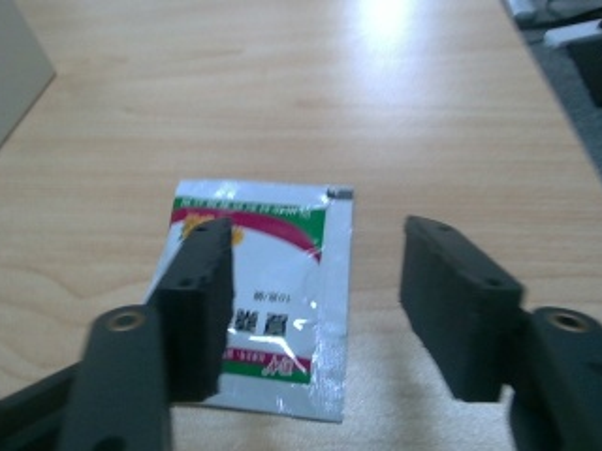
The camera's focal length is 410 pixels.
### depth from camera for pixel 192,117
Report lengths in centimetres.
20.3 centimetres

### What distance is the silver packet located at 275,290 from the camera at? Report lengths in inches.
5.3 inches

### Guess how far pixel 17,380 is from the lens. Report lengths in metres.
0.125 metres

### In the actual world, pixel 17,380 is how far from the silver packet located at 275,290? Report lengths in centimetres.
8.7 centimetres

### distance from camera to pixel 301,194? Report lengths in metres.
0.163 metres

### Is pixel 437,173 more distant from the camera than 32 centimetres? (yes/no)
No

